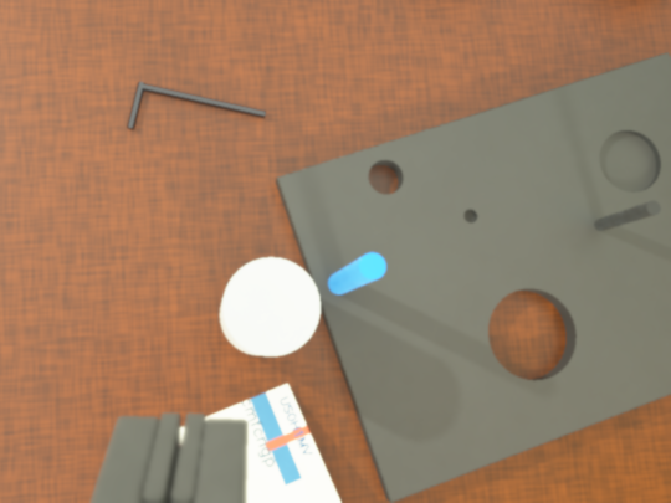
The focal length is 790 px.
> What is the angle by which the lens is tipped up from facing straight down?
12 degrees
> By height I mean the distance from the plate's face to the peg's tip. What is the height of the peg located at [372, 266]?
6.7 cm
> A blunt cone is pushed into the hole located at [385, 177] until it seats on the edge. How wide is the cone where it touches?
1.5 cm
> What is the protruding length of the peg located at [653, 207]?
4.1 cm
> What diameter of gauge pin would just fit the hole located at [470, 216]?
0.6 cm
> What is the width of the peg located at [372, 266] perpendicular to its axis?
0.9 cm
